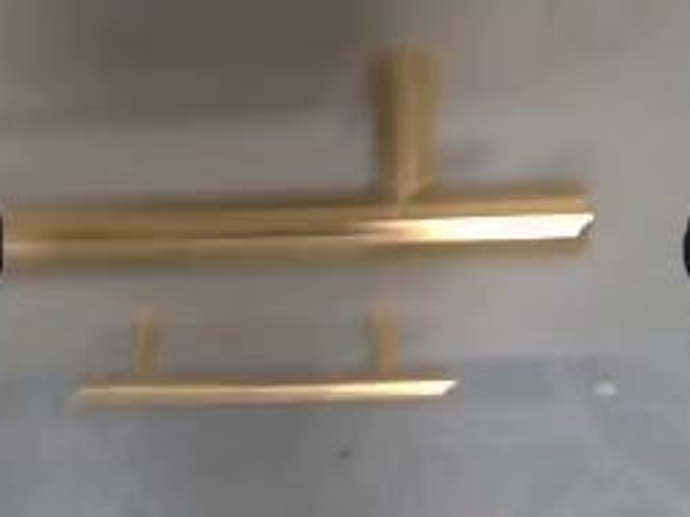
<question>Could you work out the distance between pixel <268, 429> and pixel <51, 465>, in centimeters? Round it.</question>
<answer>14 centimeters</answer>
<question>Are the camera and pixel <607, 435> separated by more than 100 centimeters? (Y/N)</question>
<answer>N</answer>
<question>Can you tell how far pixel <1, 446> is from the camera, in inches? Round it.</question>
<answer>23 inches</answer>
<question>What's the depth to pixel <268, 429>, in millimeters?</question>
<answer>569 millimeters</answer>
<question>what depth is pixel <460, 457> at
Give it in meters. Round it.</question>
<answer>0.56 meters</answer>
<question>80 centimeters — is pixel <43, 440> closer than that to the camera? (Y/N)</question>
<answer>Y</answer>
